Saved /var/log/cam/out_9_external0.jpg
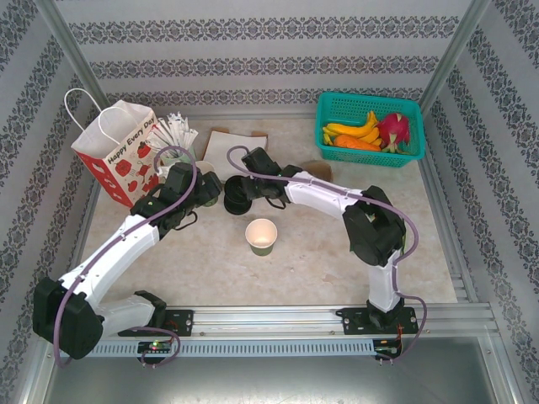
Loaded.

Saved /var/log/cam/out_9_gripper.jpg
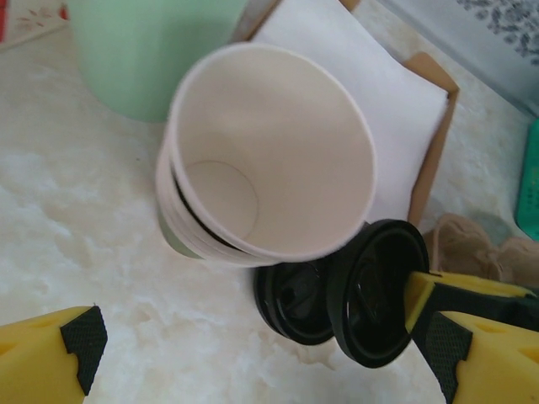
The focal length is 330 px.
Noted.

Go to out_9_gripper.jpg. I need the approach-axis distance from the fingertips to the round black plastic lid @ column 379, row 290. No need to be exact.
Approximately 10 cm.
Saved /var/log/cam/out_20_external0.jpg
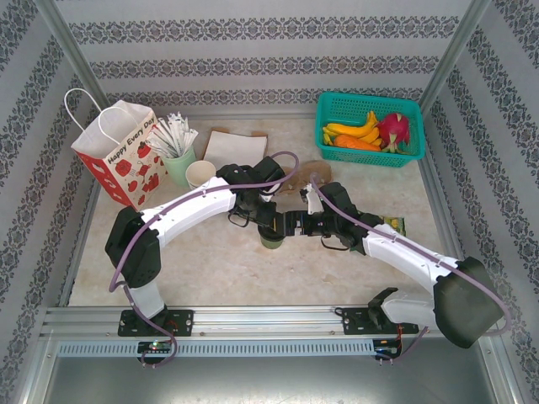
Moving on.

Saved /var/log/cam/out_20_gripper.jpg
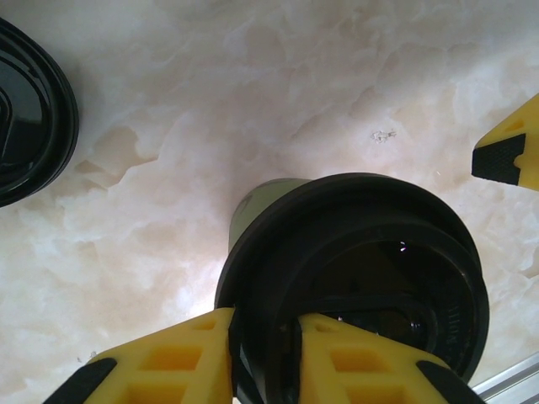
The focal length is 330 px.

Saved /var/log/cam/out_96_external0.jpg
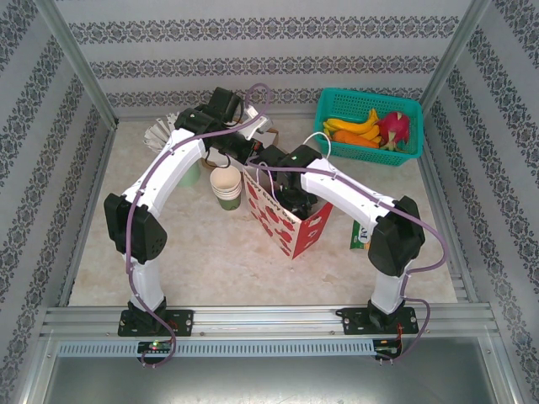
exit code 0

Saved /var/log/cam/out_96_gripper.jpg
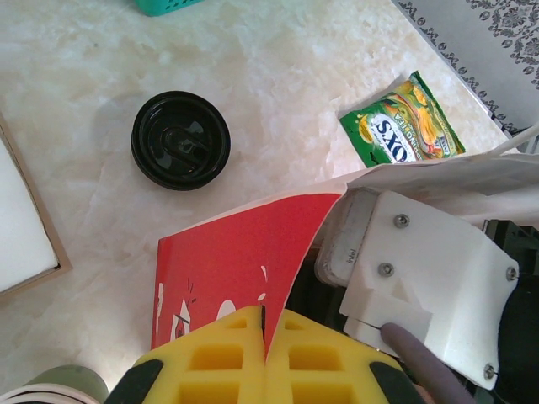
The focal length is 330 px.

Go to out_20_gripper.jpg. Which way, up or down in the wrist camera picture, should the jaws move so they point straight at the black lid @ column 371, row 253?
Shift up.
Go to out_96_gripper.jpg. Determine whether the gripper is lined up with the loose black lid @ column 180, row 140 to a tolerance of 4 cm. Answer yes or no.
No.
